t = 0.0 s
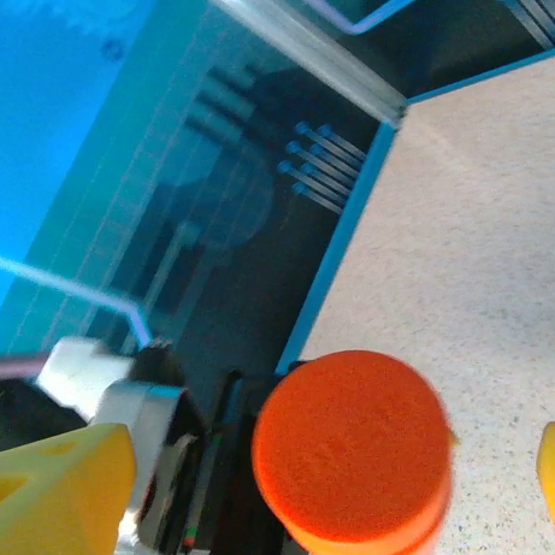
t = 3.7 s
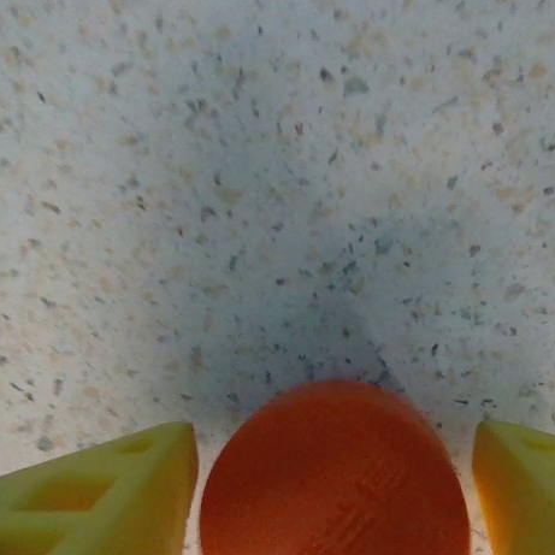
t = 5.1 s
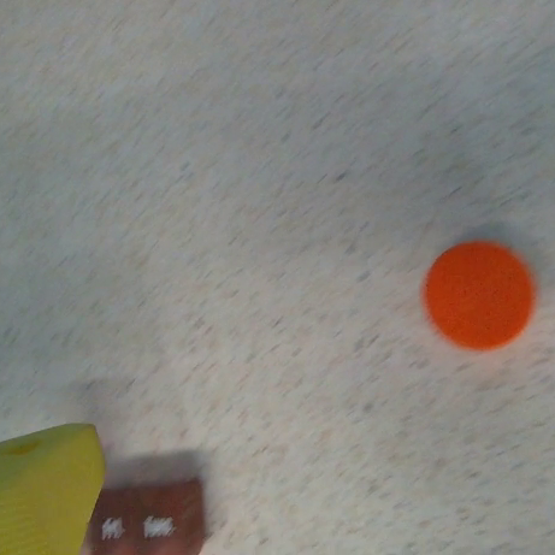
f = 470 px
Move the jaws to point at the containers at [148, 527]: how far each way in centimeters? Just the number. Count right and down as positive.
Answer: [-9.3, 14.8]
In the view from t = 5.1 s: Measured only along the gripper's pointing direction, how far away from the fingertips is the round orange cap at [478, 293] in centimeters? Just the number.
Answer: 12.3
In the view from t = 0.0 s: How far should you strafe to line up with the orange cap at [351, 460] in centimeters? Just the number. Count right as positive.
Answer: 0.4
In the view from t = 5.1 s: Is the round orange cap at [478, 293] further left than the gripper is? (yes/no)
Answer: no
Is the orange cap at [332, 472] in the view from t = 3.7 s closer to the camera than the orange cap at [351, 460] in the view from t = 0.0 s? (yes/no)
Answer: yes
